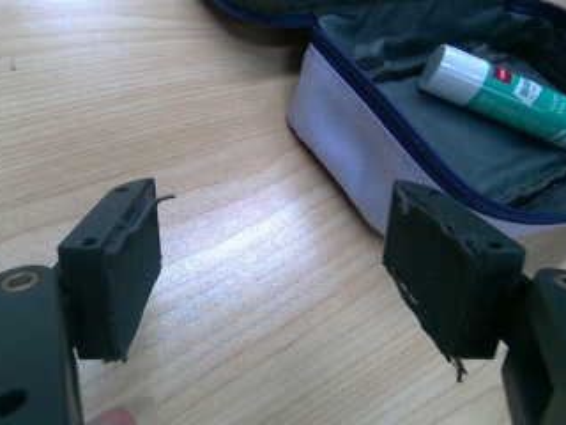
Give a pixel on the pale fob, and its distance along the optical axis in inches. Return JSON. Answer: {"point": null, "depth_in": null}
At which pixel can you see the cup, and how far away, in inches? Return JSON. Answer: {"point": null, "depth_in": null}
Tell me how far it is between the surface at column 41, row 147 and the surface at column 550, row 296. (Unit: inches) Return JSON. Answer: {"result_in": 6.3}
